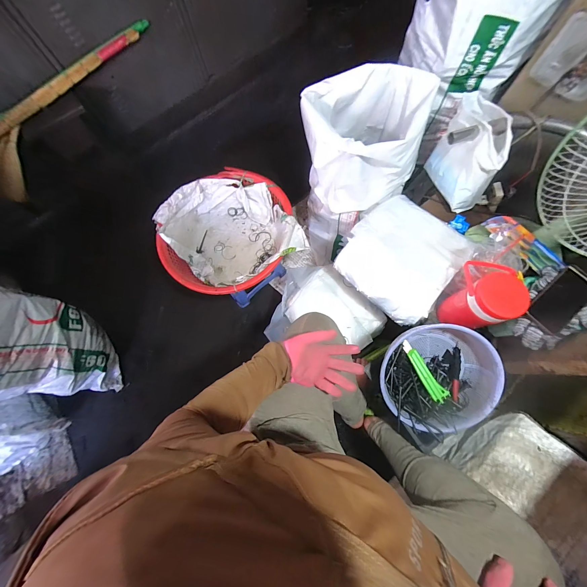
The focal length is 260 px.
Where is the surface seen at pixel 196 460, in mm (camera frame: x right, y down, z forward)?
(-62, 106, 169)

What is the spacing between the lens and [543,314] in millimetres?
787

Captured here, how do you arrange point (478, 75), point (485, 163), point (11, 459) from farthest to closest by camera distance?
point (11, 459)
point (478, 75)
point (485, 163)

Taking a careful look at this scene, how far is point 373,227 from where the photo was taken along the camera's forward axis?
2.567 ft

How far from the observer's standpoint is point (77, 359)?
101.6 centimetres

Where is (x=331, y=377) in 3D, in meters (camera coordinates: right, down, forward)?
(0.073, 0.159, 0.504)

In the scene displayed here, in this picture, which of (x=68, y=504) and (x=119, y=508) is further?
(x=68, y=504)

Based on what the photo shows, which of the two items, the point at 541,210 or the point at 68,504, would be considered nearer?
the point at 68,504

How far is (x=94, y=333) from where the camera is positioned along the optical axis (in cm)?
112.7

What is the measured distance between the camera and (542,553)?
434 mm

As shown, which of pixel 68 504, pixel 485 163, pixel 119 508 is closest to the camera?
pixel 119 508

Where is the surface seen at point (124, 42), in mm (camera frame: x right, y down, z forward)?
(-694, -1030, 1085)

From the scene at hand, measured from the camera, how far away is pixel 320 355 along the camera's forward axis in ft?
1.691

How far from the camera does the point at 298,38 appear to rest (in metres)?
1.570

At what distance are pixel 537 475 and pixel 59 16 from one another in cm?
212.9

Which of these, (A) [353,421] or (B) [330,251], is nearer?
(A) [353,421]

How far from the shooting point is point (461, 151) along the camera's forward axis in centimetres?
71.7

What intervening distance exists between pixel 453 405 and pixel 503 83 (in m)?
0.952

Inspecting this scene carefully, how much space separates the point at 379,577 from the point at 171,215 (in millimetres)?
1055

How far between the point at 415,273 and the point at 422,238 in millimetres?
110

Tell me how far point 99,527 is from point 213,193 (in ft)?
3.530

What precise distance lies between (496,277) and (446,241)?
22.9 centimetres

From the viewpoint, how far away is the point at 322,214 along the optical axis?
100.6cm
